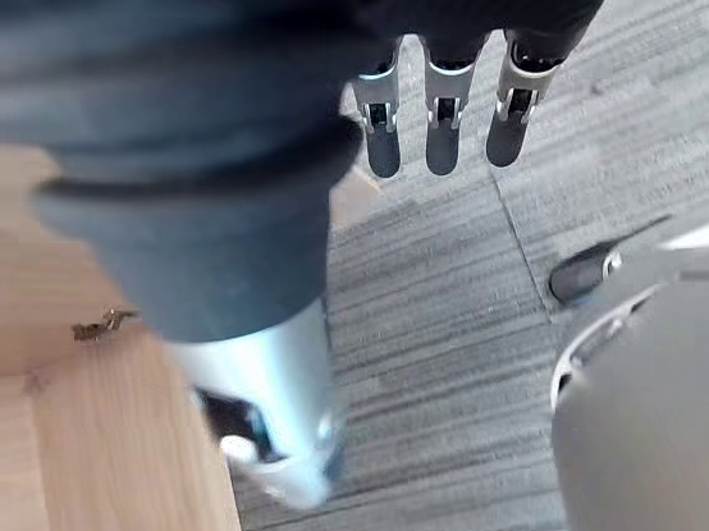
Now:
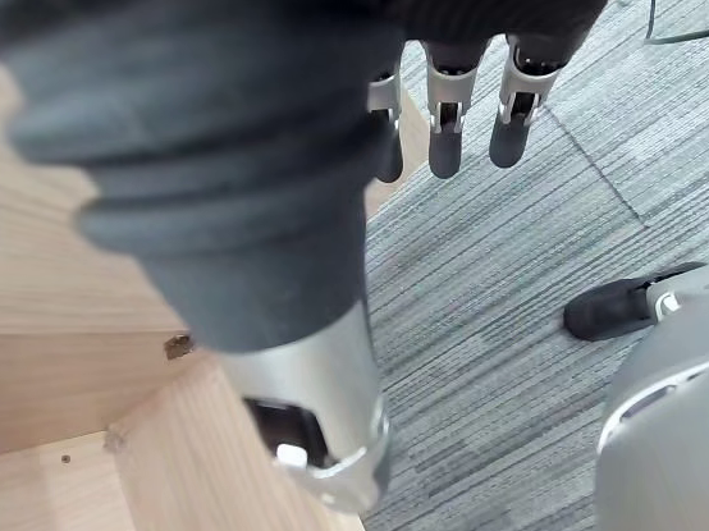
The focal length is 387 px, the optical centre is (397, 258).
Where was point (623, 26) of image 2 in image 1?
[591, 112]
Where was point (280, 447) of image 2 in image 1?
on the gripper
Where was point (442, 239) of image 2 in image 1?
[367, 278]
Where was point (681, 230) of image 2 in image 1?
hidden
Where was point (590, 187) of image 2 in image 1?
[512, 268]
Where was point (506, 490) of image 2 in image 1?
[363, 521]
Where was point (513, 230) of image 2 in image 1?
[433, 289]
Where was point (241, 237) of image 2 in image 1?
on the gripper
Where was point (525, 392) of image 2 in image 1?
[402, 441]
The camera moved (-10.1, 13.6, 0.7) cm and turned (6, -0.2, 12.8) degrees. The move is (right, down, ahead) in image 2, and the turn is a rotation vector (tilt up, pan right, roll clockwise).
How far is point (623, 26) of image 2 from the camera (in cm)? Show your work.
Same point in image 1: (591, 112)
Lens distortion: small
Without the rotation = (591, 112) rotated by (-6, 0.2, -12.8) degrees = (554, 119)
Parallax in y = 119 - 26 = 93 px
Pixels from centre = 119 - 258 = -139 px
Depth = (focal length * move down - pixels from centre * move ahead) / parallax = (387 * 13.6 - (-139) * 0.7) / 93 = (5263.2 - (-97.3)) / 93 = 5360.5 / 93 = 57.6 cm
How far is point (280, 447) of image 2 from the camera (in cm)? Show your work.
Same point in image 1: it moves with the camera, so can't triangulate
Estimated depth ~ 8.0 cm
